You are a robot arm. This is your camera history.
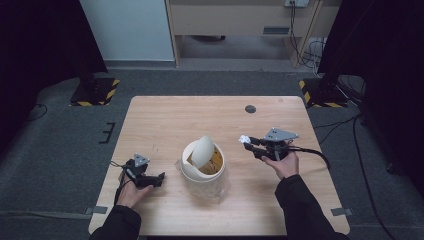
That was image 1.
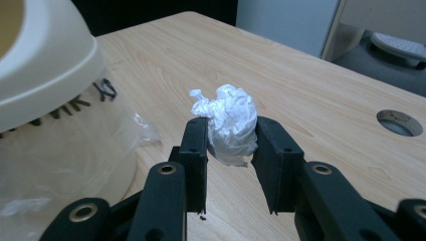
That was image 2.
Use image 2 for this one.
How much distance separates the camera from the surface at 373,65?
148.4 centimeters

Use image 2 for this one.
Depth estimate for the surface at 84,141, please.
14.1 centimeters

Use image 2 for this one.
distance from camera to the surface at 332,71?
36.9 centimeters

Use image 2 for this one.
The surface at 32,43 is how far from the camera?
10.7 centimeters

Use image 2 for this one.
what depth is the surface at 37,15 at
11.1 centimeters

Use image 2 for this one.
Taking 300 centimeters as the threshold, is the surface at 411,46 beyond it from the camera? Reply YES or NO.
NO

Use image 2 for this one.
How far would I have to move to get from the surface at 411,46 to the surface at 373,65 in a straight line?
26.3 centimeters

